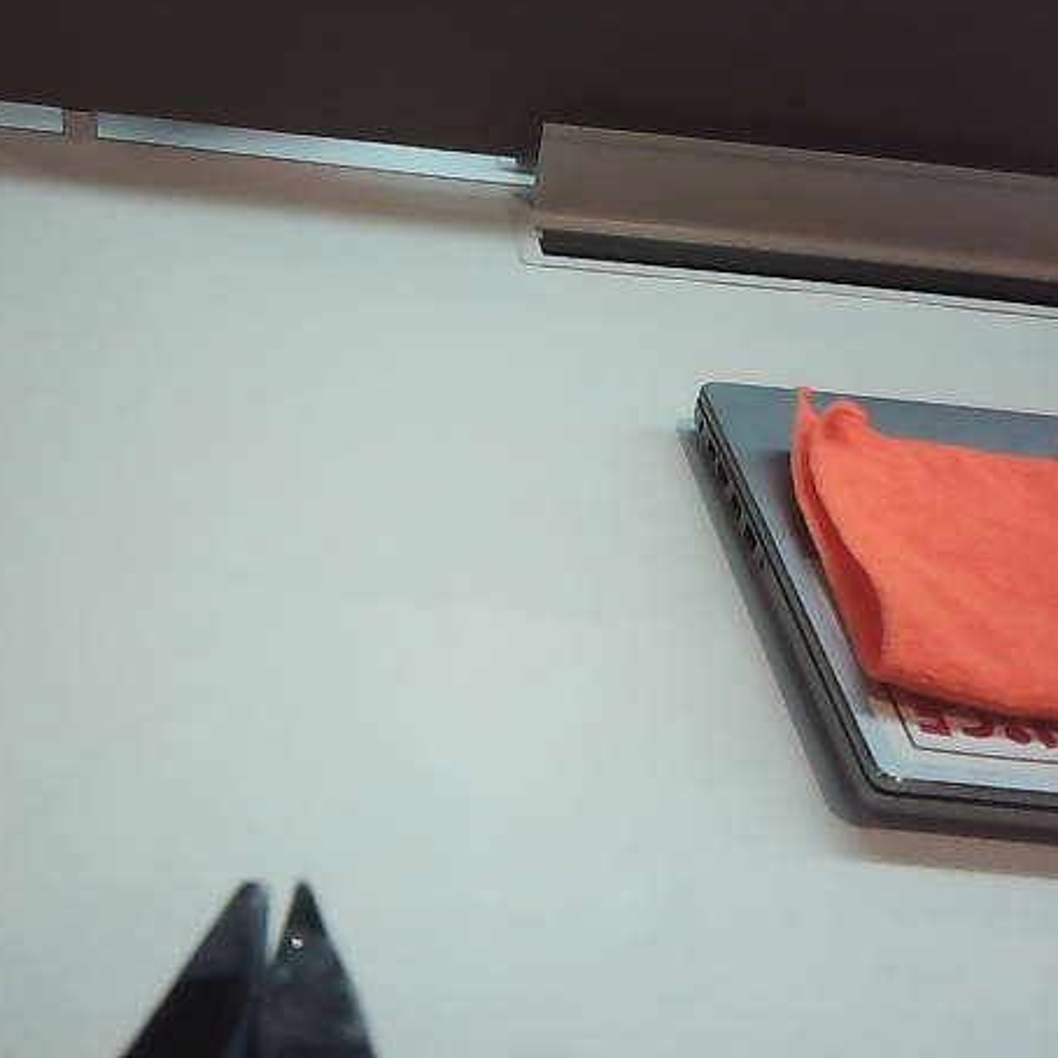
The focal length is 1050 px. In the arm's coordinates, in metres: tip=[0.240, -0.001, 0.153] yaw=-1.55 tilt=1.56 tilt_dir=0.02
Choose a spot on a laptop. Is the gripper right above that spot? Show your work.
Laptop: at (921, 765)
Going straight down, the gripper lands: below the picture
Offset right in the picture ≈ 0.161 m
Offset up in the picture ≈ 0.151 m
Picture right, in the arm's axes = (cos(yaw), sin(yaw)) = (cos(-1.55), sin(-1.55)) = (0.021, -1.000)
Picture up, in the arm's axes = (-sin(yaw), cos(yaw)) = (1.000, 0.021)
Move = offset right × picture right + offset up × picture up = 0.161 × (0.021, -1.000) + 0.151 × (1.000, 0.021) = (0.154, -0.158) m
Goal = tip + move = (0.240, -0.001) + (0.154, -0.158) = (0.394, -0.159) m
Length of the move = √(0.154² + (-0.158)²) = 0.221 m
Lined up (within 0.02 m)? 0.221 ≥ 0.02, so no
